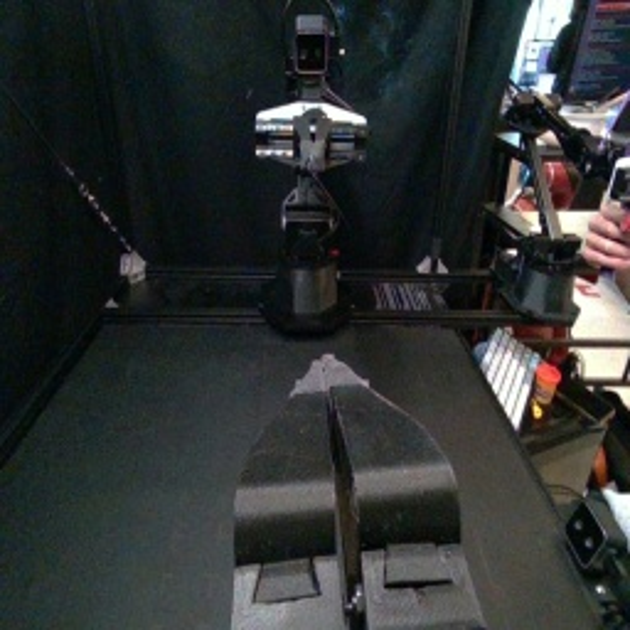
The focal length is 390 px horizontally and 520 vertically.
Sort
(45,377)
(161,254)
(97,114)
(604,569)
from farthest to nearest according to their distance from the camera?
(161,254)
(97,114)
(45,377)
(604,569)

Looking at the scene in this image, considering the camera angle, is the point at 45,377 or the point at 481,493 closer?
the point at 481,493

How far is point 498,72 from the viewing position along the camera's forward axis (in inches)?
34.31

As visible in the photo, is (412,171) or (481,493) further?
(412,171)

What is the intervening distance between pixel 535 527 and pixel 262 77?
0.83 meters

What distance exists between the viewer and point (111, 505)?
46.5cm

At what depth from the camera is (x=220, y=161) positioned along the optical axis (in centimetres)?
93.7

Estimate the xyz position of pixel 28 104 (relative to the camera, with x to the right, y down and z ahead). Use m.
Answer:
(-0.467, -0.263, 0.622)

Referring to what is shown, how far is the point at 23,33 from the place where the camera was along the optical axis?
0.61 m

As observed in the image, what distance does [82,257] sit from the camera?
2.524 ft

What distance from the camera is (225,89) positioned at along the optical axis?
2.894ft

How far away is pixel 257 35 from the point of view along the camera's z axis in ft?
2.78

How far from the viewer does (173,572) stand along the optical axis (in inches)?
16.15

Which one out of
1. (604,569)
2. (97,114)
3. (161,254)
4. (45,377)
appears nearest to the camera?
(604,569)

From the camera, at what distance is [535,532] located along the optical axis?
1.503ft

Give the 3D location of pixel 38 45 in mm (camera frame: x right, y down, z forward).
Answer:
(-466, -346, 643)

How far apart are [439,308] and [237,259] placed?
52.3 cm

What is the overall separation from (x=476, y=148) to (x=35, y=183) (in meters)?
0.93

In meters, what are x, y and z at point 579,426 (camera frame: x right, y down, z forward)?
(0.644, 0.196, 0.925)

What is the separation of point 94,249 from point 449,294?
0.86 meters

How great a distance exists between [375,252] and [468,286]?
10.30 inches

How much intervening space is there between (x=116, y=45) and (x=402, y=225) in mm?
734
